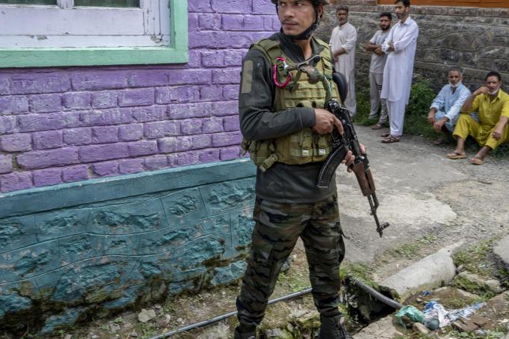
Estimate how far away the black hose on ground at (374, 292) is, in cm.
346.9
